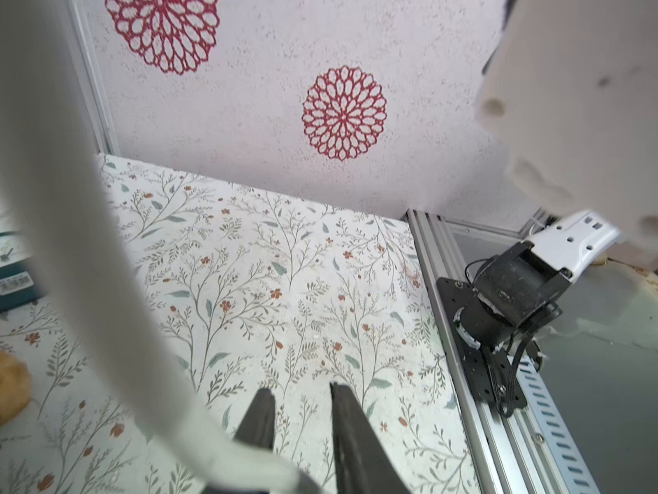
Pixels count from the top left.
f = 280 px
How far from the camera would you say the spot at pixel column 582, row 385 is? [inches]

17.1 in

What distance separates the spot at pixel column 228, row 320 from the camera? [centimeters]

36.5 cm

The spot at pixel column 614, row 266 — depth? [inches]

27.7 in

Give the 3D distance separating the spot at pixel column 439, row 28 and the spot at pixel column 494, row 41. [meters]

0.095 m

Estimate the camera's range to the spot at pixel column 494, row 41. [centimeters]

48.1 cm

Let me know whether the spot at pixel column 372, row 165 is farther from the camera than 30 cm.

Yes

